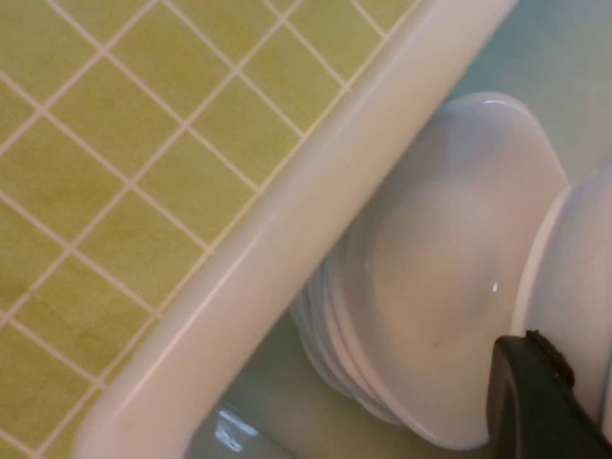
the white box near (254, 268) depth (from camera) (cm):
14.1
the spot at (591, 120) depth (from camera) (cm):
37.5
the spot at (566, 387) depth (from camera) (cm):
9.4
